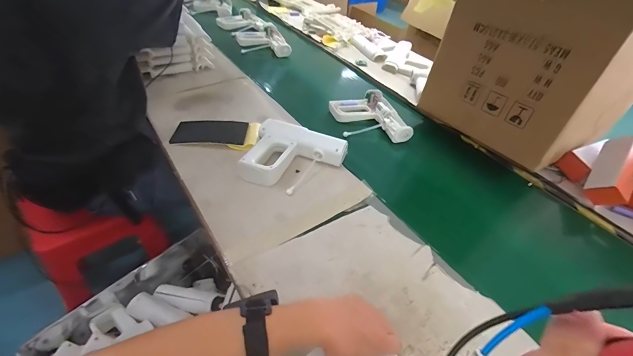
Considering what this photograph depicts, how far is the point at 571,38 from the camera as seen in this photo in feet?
2.078

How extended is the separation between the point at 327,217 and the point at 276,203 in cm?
11.1

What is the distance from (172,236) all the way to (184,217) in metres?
0.104

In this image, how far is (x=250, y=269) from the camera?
55.6 centimetres

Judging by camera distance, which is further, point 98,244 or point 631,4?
point 98,244

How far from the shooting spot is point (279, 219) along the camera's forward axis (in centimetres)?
64.0

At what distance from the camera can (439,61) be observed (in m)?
0.859

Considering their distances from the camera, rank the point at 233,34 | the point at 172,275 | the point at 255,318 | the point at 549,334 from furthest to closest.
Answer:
the point at 233,34, the point at 172,275, the point at 255,318, the point at 549,334

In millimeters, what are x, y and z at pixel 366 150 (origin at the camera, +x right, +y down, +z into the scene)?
(140, -75, 881)

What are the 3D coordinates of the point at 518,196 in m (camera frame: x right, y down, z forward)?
(0.513, 0.047, 0.805)

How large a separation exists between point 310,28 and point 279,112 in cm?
73.9

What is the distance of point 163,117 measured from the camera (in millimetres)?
838

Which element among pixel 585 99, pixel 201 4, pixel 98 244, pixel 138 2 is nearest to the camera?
pixel 585 99

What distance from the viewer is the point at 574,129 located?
70.9 centimetres

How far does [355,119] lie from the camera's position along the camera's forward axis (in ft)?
3.079

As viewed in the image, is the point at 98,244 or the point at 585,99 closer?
the point at 585,99

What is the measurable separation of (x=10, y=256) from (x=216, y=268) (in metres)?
0.888

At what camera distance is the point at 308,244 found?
1.974 ft

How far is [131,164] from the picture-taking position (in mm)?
989

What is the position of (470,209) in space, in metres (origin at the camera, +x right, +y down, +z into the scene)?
(0.411, 0.085, 0.841)

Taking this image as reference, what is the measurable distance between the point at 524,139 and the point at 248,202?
65.2cm

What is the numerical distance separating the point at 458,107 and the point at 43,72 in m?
1.087

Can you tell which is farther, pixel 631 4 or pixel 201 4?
pixel 201 4
